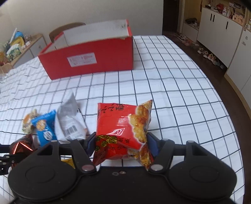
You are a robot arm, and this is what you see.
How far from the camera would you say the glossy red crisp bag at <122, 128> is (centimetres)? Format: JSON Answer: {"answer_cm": 11.9}
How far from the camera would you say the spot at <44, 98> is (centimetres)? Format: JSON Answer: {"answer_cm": 29.6}
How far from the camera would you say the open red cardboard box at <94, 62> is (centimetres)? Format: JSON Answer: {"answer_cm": 29.9}
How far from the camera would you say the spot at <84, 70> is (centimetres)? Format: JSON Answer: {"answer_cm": 32.0}
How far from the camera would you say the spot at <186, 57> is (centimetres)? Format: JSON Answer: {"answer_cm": 36.3}
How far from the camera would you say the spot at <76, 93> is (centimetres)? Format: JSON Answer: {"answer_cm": 29.1}
